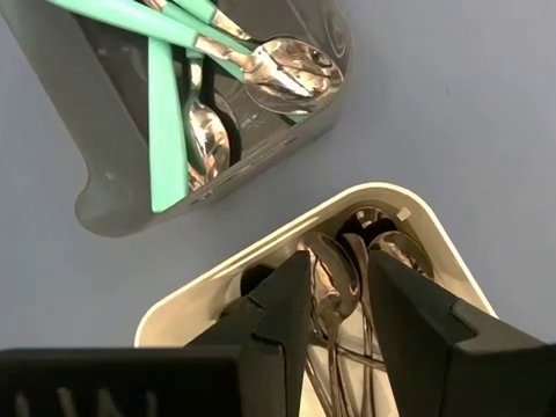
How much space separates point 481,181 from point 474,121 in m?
0.034

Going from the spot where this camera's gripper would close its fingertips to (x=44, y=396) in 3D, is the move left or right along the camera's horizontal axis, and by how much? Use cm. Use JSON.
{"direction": "left", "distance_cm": 4.2}

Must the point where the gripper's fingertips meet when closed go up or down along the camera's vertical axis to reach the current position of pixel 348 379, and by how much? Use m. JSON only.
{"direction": "down", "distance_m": 0.081}

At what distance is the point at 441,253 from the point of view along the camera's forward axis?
0.150 metres

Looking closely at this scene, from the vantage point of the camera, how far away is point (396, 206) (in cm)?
18.7

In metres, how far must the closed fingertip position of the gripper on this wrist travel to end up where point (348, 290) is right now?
0.091

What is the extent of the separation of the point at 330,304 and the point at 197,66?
0.153 m

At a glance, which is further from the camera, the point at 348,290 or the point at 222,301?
the point at 222,301

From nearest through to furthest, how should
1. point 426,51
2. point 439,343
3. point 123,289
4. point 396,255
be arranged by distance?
point 439,343, point 396,255, point 426,51, point 123,289

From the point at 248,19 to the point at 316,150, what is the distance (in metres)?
0.090

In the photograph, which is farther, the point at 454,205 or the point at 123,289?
the point at 123,289

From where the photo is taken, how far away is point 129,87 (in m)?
0.249

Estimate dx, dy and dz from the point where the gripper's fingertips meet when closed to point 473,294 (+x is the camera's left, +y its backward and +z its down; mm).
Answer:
(-53, -28, 14)

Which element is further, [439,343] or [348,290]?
[348,290]

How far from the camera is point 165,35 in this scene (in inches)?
7.98

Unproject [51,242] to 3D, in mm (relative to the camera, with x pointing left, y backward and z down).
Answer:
(152, -270, 23)

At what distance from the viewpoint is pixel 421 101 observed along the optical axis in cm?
20.8

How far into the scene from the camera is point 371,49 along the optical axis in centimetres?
21.3

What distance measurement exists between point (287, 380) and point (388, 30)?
8.16 inches

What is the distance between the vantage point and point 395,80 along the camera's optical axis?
211 mm

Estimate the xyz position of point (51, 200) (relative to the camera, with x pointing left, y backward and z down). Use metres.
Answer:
(0.152, -0.268, -0.005)

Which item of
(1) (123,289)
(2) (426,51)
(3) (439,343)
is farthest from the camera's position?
(1) (123,289)

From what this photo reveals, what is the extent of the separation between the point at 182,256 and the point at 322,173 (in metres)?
0.104

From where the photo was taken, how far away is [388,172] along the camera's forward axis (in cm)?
21.4

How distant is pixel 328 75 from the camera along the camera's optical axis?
0.574ft

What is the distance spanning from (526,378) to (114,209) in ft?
0.576

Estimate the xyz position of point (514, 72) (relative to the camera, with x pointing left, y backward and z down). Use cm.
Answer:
(-13.0, -19.5, -7.5)
